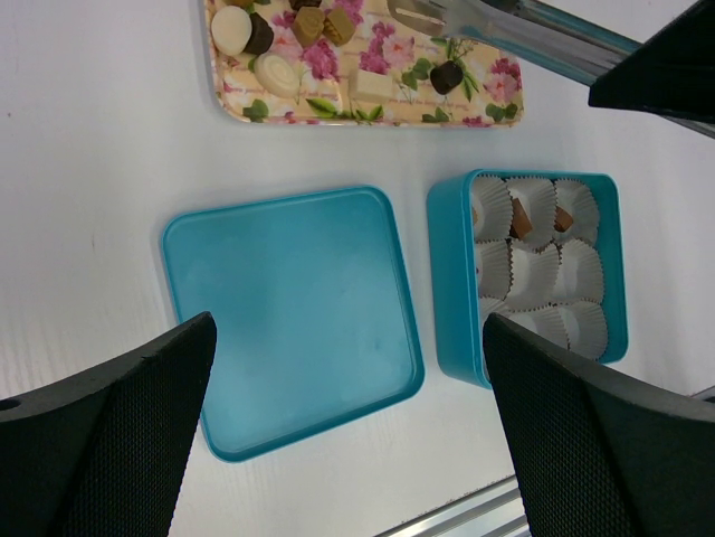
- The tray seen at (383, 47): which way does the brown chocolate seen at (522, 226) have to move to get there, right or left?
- Left
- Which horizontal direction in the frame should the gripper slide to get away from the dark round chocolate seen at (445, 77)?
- Left
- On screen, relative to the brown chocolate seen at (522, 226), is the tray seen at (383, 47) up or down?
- Up
